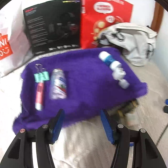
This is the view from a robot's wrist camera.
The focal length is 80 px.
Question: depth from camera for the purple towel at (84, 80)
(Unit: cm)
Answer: About 23.2 cm

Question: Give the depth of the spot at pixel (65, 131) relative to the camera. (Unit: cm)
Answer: About 15.5 cm

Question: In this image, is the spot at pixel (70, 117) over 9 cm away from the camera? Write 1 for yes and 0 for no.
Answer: 1

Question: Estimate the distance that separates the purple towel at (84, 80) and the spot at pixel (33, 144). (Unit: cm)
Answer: About 22.8 cm

